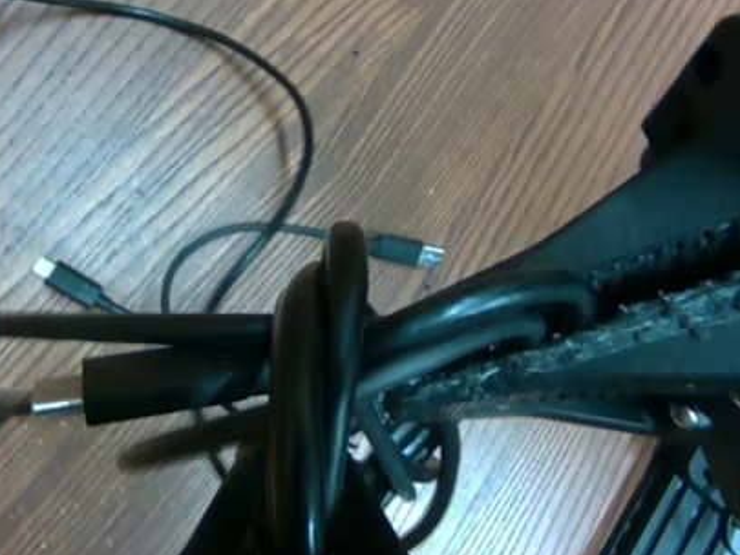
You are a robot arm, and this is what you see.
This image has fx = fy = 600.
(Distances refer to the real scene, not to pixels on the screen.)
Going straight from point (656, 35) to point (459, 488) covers 0.332 m.
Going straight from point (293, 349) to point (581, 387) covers 0.051 m.
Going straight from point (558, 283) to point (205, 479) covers 0.245 m.
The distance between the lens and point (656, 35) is 0.426 m.
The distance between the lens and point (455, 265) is 0.356 m.
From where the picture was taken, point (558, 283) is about 0.101 m away.
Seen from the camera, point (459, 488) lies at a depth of 0.349 m.
